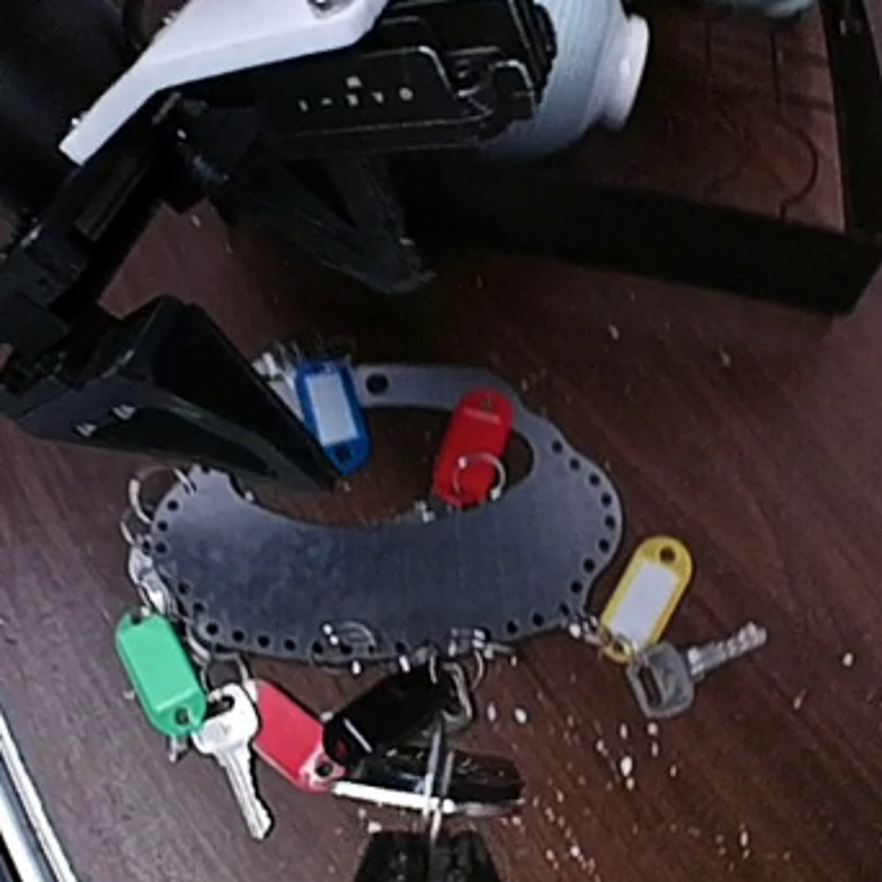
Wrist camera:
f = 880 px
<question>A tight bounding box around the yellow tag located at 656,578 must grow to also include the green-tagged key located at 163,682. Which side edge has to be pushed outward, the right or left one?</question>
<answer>left</answer>
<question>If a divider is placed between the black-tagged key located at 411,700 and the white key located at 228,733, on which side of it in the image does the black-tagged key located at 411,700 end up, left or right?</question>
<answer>right</answer>
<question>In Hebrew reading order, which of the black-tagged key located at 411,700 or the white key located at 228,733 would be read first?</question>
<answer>the black-tagged key</answer>
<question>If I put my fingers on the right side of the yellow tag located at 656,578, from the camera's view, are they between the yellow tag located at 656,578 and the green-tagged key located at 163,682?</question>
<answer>no</answer>
